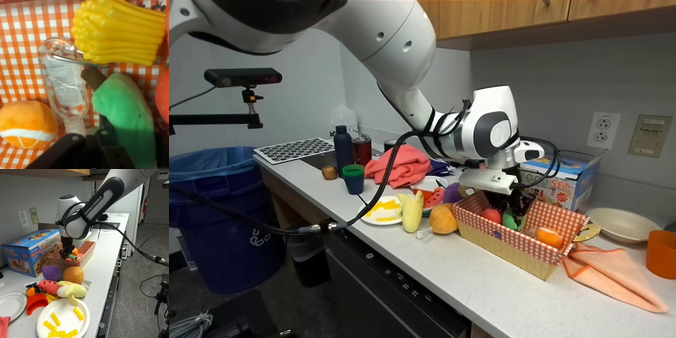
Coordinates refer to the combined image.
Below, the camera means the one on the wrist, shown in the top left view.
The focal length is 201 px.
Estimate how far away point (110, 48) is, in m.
0.146
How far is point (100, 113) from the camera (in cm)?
15.6
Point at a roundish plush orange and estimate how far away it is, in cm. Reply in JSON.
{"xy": [27, 122], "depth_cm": 17.9}
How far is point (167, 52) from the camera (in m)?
0.163
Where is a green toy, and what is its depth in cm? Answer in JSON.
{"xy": [127, 101], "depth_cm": 14.3}
